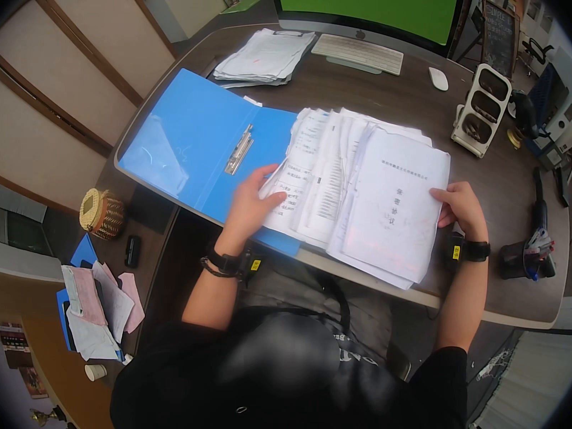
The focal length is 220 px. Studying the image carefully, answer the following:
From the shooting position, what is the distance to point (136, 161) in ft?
1.43

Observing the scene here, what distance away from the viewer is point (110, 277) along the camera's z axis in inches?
24.28

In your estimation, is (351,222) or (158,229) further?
(158,229)

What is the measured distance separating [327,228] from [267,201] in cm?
12.1

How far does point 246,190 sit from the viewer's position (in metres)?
0.36

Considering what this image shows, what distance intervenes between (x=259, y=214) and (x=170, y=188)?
0.817 ft

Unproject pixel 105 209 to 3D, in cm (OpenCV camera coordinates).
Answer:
(-61.7, -2.0, 56.7)

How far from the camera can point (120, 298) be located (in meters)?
0.59

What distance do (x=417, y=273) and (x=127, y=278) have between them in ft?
2.81

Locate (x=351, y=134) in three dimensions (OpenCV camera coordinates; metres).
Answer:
(0.145, -0.174, 0.447)

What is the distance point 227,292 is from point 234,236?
10.7cm

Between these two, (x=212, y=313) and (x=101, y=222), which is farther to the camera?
(x=101, y=222)

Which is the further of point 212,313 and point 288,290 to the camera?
point 288,290

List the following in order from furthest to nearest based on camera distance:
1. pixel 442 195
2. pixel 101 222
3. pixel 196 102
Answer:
1. pixel 101 222
2. pixel 196 102
3. pixel 442 195

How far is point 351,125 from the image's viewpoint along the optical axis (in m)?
0.45

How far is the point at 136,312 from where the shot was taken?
0.57m

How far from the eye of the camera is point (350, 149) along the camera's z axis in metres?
0.44

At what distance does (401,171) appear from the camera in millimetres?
419

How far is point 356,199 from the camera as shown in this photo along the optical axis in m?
0.41

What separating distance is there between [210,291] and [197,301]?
35mm

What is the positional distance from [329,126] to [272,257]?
1.172 ft

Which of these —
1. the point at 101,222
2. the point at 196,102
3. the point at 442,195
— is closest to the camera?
the point at 442,195

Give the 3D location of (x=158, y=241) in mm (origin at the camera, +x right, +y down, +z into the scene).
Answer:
(-405, 85, 614)
